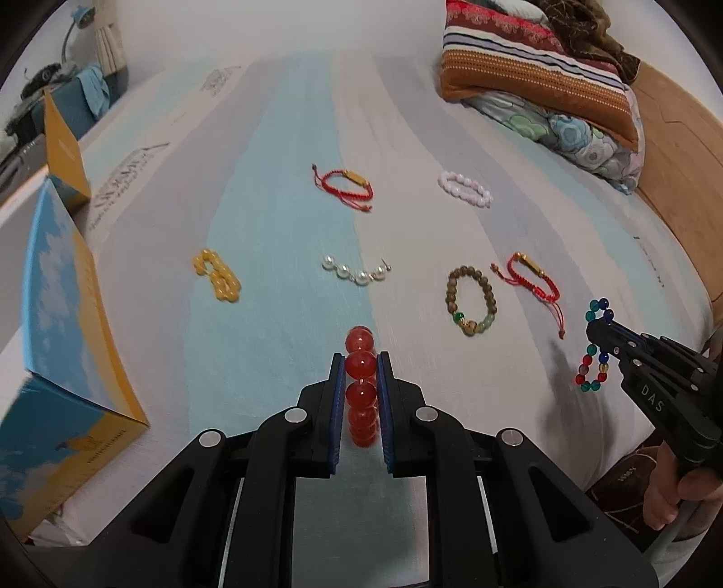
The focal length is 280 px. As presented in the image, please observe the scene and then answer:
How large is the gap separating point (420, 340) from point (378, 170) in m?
0.24

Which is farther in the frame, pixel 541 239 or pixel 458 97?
pixel 458 97

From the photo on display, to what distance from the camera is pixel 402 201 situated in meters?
0.30

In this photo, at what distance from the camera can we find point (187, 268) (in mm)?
218

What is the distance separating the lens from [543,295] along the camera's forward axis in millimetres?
243

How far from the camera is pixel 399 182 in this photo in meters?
0.33

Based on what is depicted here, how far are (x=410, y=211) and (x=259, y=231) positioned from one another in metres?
0.16

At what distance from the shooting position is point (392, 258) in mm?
249

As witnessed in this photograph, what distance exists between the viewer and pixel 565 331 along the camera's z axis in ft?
0.76

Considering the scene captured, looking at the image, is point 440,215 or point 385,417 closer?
point 385,417

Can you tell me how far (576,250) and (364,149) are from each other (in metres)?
0.35

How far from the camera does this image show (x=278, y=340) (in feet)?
0.64

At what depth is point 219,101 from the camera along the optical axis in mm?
512

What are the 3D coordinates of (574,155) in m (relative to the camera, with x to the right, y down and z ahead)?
(0.646, -0.425, 0.564)

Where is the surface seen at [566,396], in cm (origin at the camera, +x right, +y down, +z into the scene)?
(19.3, 9.2, 19.3)

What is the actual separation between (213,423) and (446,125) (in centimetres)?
66.6

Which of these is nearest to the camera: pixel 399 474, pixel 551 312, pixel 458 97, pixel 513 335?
pixel 399 474

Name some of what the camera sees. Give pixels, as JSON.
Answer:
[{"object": "pink bead bracelet", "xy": [466, 189]}, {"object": "red bead bracelet", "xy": [360, 389]}, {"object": "blue-and-yellow box", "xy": [68, 317]}, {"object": "red cord bracelet", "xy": [533, 281]}]
